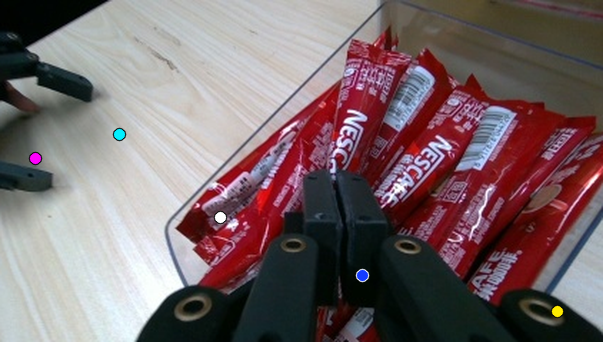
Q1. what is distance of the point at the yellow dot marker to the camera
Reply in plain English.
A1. I'd say 5.3 cm.

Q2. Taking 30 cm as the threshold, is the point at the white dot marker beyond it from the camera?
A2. no

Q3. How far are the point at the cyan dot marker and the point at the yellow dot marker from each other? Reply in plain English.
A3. Looks like 29.3 cm.

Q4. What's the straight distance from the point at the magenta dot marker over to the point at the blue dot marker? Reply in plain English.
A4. Estimated: 31.1 cm.

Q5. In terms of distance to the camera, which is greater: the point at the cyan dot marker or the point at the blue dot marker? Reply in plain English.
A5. The point at the cyan dot marker is deeper.

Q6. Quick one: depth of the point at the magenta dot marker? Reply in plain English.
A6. 26.5 cm.

